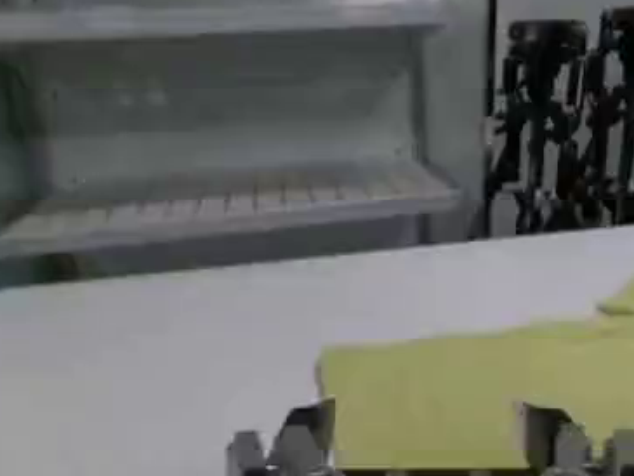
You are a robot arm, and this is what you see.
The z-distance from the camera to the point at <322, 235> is 151 centimetres.
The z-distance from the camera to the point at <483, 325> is 51 centimetres.
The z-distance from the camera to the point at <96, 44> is 137 centimetres.
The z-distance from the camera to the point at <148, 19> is 103 centimetres.
